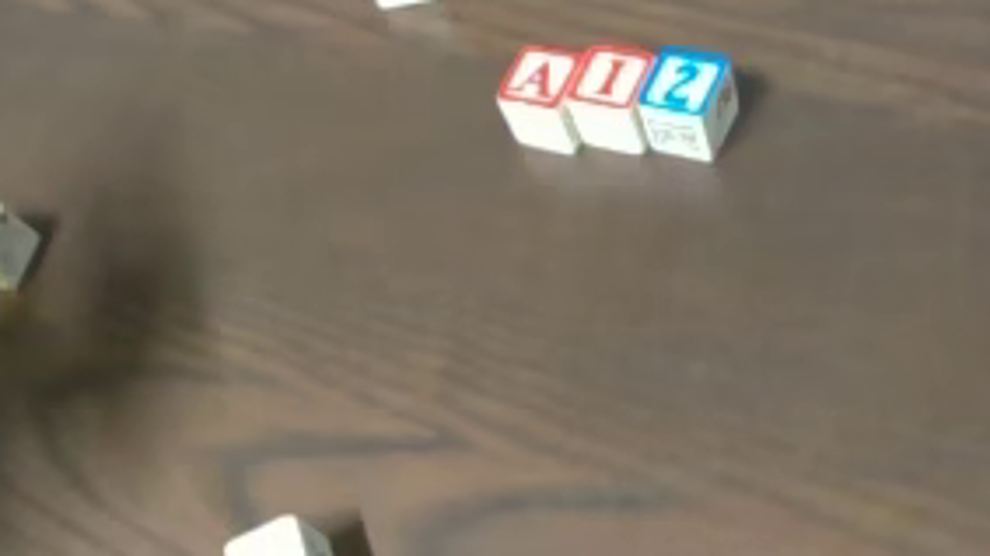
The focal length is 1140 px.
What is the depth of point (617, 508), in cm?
40.7
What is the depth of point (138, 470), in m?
0.478
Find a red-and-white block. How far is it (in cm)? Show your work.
Position in the image: (536, 85)
Edge pixels: (538, 47), (538, 145)
Apparent span = 145 - 47 = 98 px
Physical span ≈ 4.0 cm
Depth = focal length · physical span / apparent span = 1140 · 4.0 / 98 = 46.5 cm
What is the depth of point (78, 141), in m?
0.585
